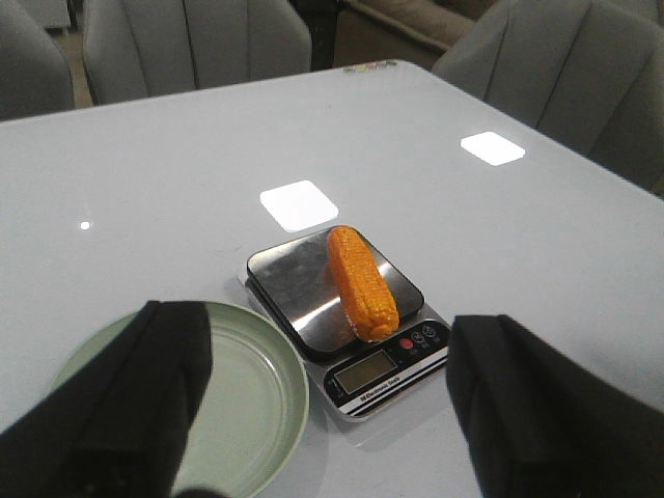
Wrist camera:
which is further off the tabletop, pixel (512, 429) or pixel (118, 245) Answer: Pixel (512, 429) is higher.
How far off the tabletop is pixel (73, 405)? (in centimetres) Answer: Its height is 31.3 cm.
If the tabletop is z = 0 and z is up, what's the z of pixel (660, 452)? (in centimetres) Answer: It's 32.7 cm up.
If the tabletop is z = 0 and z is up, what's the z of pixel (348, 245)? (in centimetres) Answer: It's 7.7 cm up.
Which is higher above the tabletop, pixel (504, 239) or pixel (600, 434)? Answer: It's pixel (600, 434).
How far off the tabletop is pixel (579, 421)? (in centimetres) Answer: It's 32.0 cm up.
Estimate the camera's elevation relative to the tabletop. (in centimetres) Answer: It's 38.5 cm up.
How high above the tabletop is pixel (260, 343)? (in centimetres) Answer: It's 1.5 cm up.
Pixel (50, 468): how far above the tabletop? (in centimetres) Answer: Its height is 31.6 cm.
